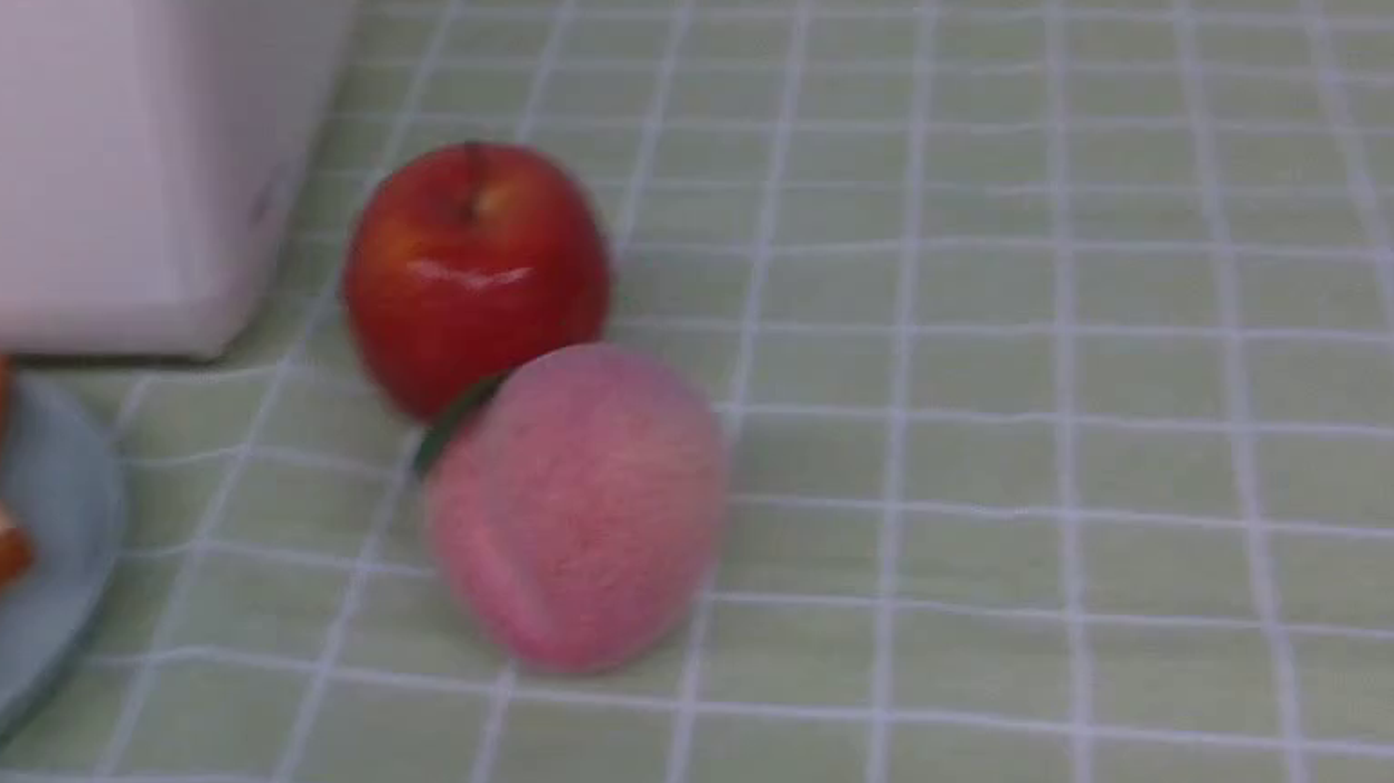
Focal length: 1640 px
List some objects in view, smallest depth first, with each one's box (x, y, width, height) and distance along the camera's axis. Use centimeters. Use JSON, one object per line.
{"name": "pink peach", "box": [425, 344, 304, 331], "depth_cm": 39.2}
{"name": "red apple", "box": [342, 141, 269, 280], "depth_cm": 45.5}

